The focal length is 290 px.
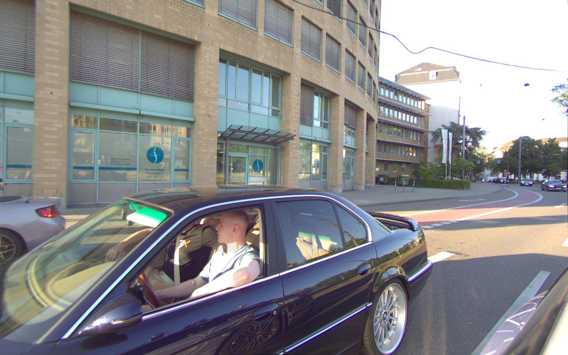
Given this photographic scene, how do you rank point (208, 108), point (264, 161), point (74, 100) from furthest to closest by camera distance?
1. point (264, 161)
2. point (208, 108)
3. point (74, 100)

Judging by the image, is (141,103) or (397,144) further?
(397,144)

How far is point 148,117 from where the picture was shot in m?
12.2

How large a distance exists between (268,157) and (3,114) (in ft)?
37.6

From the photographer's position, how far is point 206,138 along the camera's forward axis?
42.7ft

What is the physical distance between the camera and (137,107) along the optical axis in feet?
39.2

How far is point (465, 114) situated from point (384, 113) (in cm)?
1398

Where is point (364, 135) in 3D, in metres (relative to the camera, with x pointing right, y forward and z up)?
(7.26, 25.30, 3.24)

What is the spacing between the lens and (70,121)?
1064cm

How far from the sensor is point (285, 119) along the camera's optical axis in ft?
55.0

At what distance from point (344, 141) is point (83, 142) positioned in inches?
692

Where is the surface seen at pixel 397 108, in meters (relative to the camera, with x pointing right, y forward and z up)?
(20.71, 51.93, 11.15)

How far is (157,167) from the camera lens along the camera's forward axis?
1250cm

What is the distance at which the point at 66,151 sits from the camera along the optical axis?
10.0 m

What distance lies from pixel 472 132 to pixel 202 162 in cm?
5451

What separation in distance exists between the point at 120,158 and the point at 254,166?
252 inches

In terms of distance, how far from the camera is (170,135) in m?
12.8

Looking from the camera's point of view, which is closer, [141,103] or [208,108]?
[141,103]

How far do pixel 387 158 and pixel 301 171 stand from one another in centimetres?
3257

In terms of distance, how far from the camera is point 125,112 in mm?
11648

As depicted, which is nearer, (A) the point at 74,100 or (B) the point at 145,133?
(A) the point at 74,100

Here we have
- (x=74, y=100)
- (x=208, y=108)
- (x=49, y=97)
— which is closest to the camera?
(x=49, y=97)

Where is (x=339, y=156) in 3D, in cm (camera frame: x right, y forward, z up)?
(424, 2091, 124)
